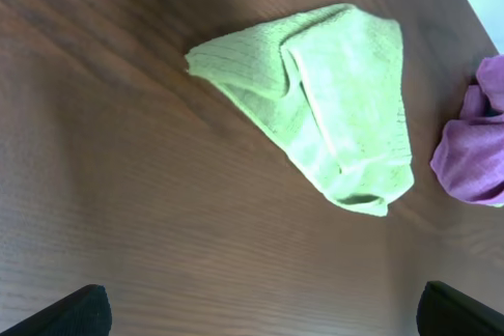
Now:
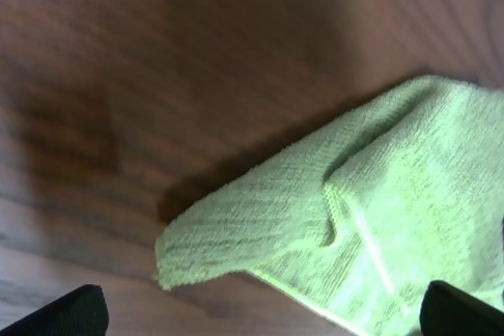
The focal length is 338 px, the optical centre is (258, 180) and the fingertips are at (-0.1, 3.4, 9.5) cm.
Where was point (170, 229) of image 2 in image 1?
[194, 47]
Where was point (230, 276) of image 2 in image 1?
[223, 105]
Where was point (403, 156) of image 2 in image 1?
[328, 36]
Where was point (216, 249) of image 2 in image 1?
[220, 60]
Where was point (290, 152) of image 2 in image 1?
[258, 28]
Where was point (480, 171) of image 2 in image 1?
[379, 60]
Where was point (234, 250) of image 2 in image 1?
[231, 64]
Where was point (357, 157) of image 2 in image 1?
[299, 34]
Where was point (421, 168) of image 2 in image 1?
[339, 45]
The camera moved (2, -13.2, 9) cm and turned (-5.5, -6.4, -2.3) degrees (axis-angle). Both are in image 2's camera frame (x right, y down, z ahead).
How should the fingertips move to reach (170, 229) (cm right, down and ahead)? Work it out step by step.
Match in image 1: (194, 47)
Lens distortion: small
With the camera's turn undone = (194, 47) rotated by (5.5, 6.4, 2.3) degrees = (237, 8)
Parallax in y = 8 − 229 = -221 px
Pixels from centre = 8 − 180 = -172 px
Depth = (focal length × move down − pixels from centre × move ahead) ÷ parallax = (338 × (-13.2) − (-172) × 9) ÷ (-221) = (-4461.6 − (-1548)) ÷ (-221) = -2913.6 ÷ (-221) = 13.2 cm
Right of the camera = (x − centre x) × depth ÷ focal length = (170 − 258) × 13.2 ÷ 338 = -3.4 cm
Down from the camera = (y − centre y) × depth ÷ focal length = (229 − 180) × 13.2 ÷ 338 = 1.9 cm
From the fingertips = (right, down, depth) − fingertips = (-3.4, 1.9, 13.2) − (-0.1, 3.4, 9.5) = (-3.3, -1.5, 3.7) cm
Between the fingers? no
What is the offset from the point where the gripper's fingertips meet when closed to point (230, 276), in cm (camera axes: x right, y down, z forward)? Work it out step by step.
Match in image 1: (223, 105)
Lens distortion: small
With the camera's turn undone = (223, 105) rotated by (5.5, 6.4, 2.3) degrees = (264, 70)
Parallax in y = 70 − 276 = -206 px
Pixels from centre = 70 − 180 = -110 px
Depth = (focal length × move down − pixels from centre × move ahead) ÷ parallax = (338 × (-13.2) − (-110) × 9) ÷ (-206) = (-4461.6 − (-990)) ÷ (-206) = -3471.6 ÷ (-206) = 16.9 cm
Right of the camera = (x − centre x) × depth ÷ focal length = (230 − 258) × 16.9 ÷ 338 = -1.4 cm
Down from the camera = (y − centre y) × depth ÷ focal length = (276 − 180) × 16.9 ÷ 338 = 4.8 cm
From the fingertips = (right, down, depth) − fingertips = (-1.4, 4.8, 16.9) − (-0.1, 3.4, 9.5) = (-1.3, 1.4, 7.4) cm
Between the fingers? no
